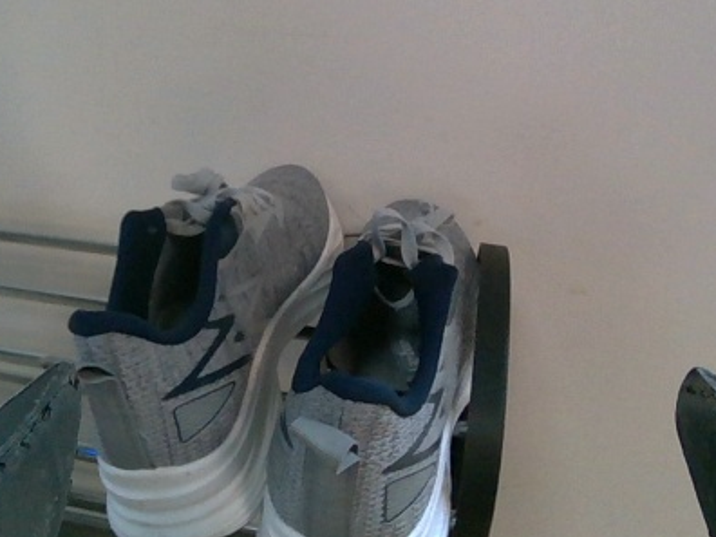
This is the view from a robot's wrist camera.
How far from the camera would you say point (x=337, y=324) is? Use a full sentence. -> The depth of point (x=337, y=324) is 13.7 in.
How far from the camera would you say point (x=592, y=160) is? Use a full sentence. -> The depth of point (x=592, y=160) is 19.5 in.
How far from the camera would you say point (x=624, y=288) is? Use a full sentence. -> The depth of point (x=624, y=288) is 21.6 in.
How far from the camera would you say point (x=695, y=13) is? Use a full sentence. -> The depth of point (x=695, y=13) is 17.1 in.
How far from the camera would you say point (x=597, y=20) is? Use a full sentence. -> The depth of point (x=597, y=20) is 17.4 in.
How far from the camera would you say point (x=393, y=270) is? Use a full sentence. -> The depth of point (x=393, y=270) is 14.7 in.
